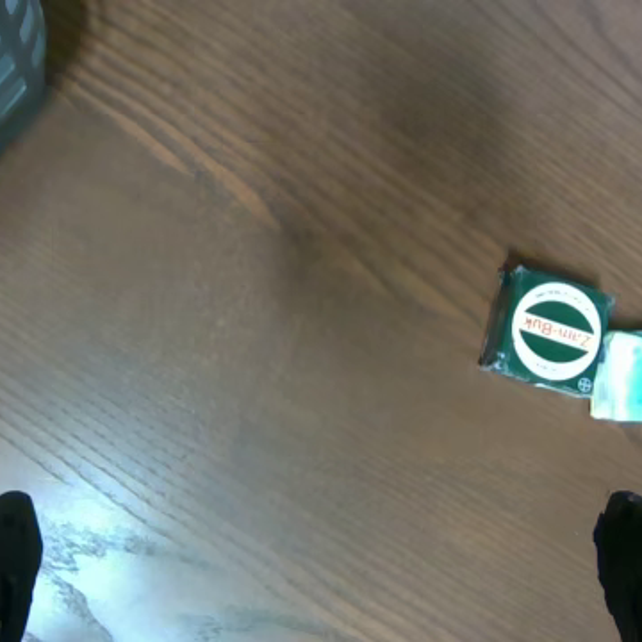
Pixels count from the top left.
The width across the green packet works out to 6.4 cm.
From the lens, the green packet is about 33.0 cm away.
